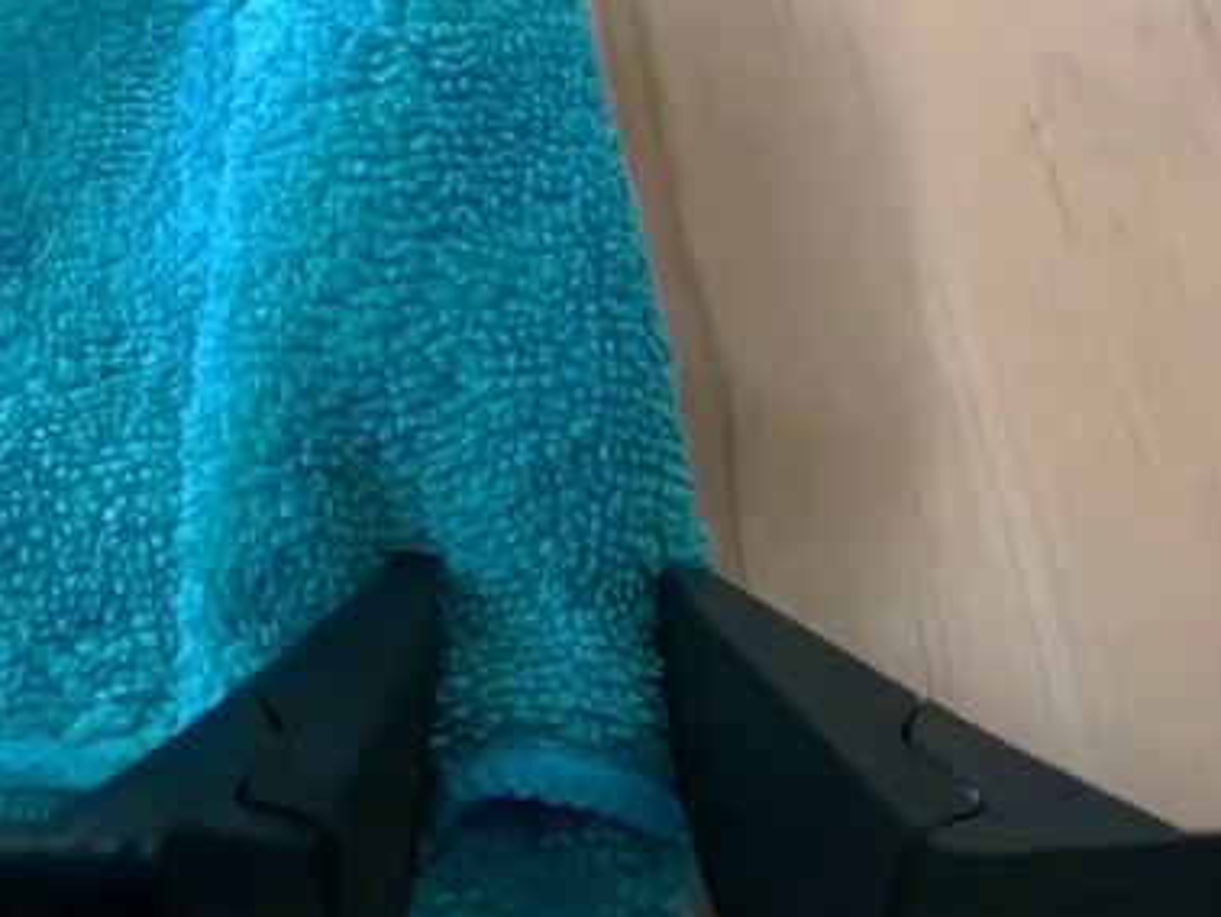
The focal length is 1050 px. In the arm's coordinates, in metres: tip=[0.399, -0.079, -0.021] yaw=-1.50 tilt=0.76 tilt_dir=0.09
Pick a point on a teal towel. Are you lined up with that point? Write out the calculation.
Teal towel: at (272, 350)
Where the gripper would land if it went straight down: (567, 617)
Offset right in the image ≈ -0.030 m
Offset up in the image ≈ 0.024 m
Image right, in the arm's axes = (cos(yaw), sin(yaw)) = (cos(-1.50), sin(-1.50)) = (0.071, -0.997)
Image up, in the arm's axes = (-sin(yaw), cos(yaw)) = (0.997, 0.071)
Move = offset right * image right + offset up * image up = -0.030 * (0.071, -0.997) + 0.024 * (0.997, 0.071) = (0.022, 0.032) m
Target = tip + move = (0.399, -0.079) + (0.022, 0.032) = (0.421, -0.047) m
Distance to move = sqrt(0.022^2 + 0.032^2) = 0.039 m
Lined up (within 0.02 m)? 0.039 >= 0.02, so no
